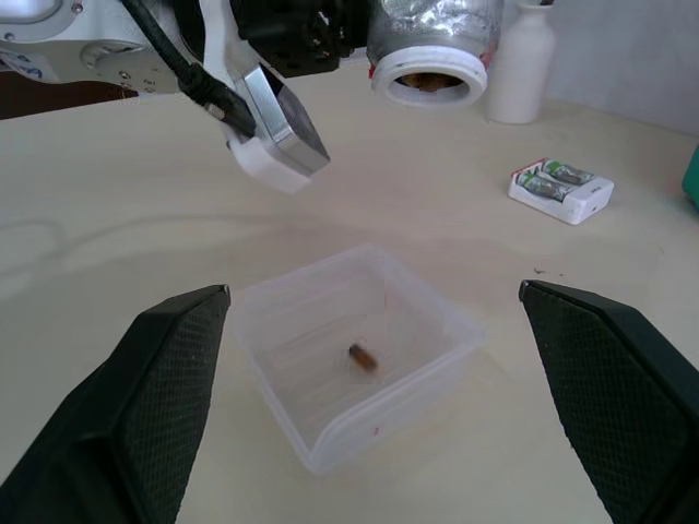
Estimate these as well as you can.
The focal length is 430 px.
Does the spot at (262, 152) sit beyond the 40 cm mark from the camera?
no
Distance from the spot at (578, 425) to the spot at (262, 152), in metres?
0.140 m
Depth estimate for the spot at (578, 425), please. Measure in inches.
3.1 in
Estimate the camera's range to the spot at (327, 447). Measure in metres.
0.209 m
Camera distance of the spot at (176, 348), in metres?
0.071 m
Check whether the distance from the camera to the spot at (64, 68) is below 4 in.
no
